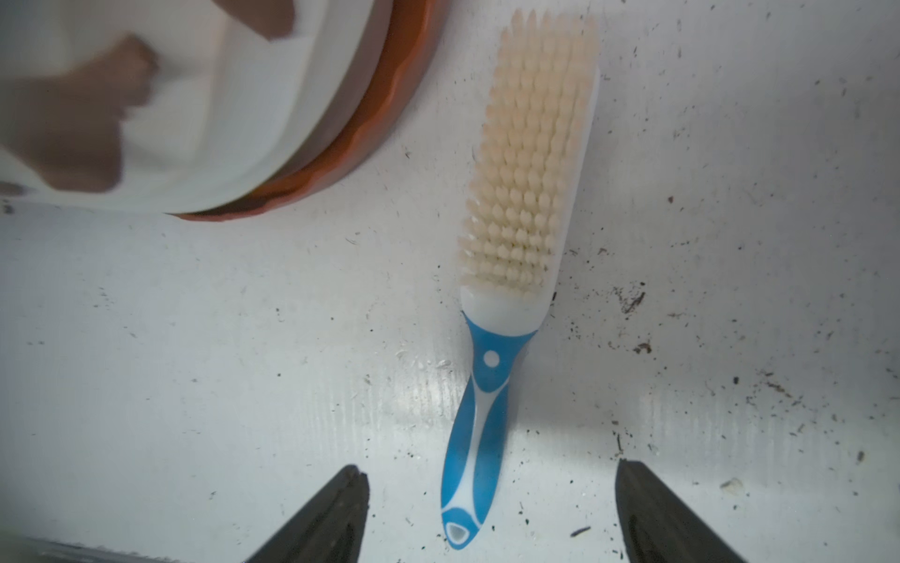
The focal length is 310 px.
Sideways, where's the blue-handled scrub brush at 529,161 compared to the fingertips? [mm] right by 15 millimetres
